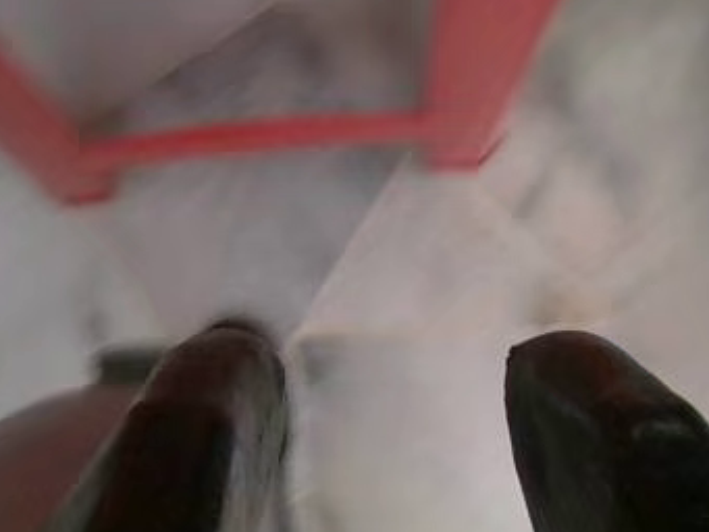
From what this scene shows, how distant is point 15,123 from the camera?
41.3cm

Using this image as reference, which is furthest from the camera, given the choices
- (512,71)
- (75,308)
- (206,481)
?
(75,308)

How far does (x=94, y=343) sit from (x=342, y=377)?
0.606ft

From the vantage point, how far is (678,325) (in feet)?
2.078

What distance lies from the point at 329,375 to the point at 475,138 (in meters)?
0.207

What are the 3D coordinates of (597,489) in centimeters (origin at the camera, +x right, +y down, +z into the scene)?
(2.1, 1.9, 7.1)

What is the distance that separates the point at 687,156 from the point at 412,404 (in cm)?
27.7

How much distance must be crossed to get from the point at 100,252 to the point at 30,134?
0.193m

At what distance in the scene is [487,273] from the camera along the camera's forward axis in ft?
2.059

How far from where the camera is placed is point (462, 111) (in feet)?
1.540

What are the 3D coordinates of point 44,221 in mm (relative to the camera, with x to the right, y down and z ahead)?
(-228, -32, 614)

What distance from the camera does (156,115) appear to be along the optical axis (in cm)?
61.9

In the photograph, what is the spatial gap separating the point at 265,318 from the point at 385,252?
10.2cm

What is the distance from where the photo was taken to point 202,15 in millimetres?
623

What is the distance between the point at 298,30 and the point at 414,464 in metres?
0.334

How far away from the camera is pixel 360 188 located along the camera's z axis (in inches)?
24.58

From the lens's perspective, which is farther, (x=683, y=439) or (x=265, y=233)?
(x=265, y=233)

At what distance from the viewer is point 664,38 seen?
0.636 m

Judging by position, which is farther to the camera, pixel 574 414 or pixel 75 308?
pixel 75 308

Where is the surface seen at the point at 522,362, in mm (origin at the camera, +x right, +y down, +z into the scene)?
(20, 12, 99)

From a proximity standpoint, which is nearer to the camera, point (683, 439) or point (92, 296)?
point (683, 439)

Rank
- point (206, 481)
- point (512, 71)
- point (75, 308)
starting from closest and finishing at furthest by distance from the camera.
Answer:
point (206, 481), point (512, 71), point (75, 308)

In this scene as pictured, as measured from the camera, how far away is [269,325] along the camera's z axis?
62.0 cm
